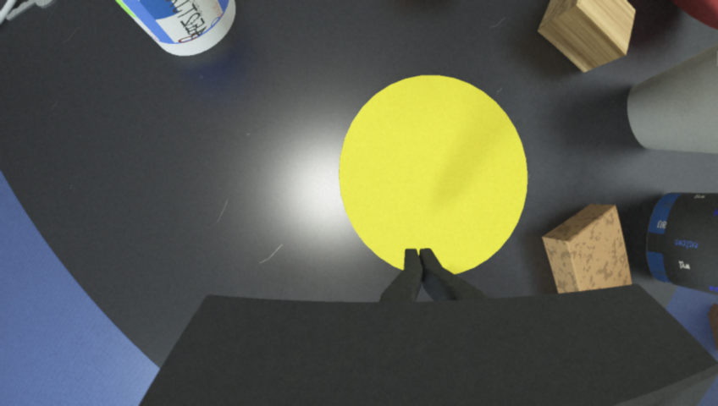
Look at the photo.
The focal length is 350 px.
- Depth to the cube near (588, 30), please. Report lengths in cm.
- 14.4 centimetres
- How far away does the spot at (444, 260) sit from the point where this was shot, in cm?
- 16.3 centimetres
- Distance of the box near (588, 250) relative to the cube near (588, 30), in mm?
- 117 millimetres
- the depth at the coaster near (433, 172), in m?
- 0.161 metres
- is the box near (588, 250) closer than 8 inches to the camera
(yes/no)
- yes
